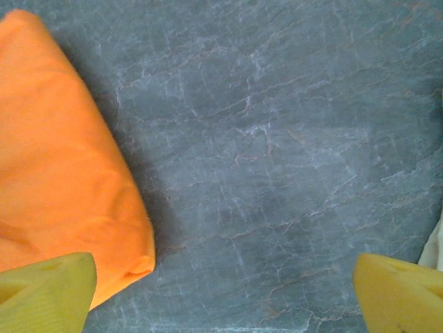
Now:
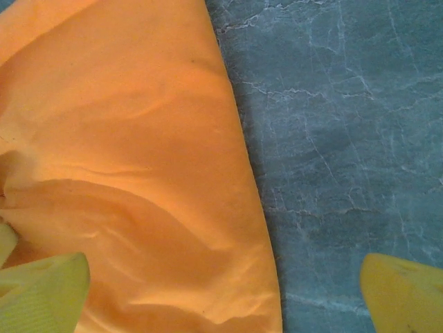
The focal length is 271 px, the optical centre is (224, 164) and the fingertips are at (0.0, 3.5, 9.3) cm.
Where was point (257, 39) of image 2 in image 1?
[138, 92]
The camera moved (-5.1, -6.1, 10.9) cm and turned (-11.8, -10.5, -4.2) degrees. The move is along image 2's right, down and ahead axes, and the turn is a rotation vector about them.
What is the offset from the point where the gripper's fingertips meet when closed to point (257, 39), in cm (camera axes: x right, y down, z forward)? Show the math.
In image 1: (138, 92)
Lens distortion: small
With the camera's turn undone = (138, 92) rotated by (11.8, 10.5, 4.2) degrees = (193, 27)
Disparity in x = 193 - 257 = -64 px
Pixels from centre = 193 - 224 = -31 px
Depth = (focal length · move right - pixels from centre · move ahead) / disparity = (271 · (-5.1) - (-31) · 10.9) / (-64) = (-1382.1 - (-337.9)) / (-64) = -1044.2 / (-64) = 16.3 cm
Right of the camera = (x - centre x) · depth / focal length = (257 - 224) · 16.3 / 271 = 2.0 cm
Down from the camera = (y - centre y) · depth / focal length = (39 - 164) · 16.3 / 271 = -7.5 cm
Offset = (right, down, depth) - fingertips = (2.0, -7.5, 16.3) - (0.0, 3.5, 9.3) = (2.0, -11.0, 7.0) cm
Between the fingers? no
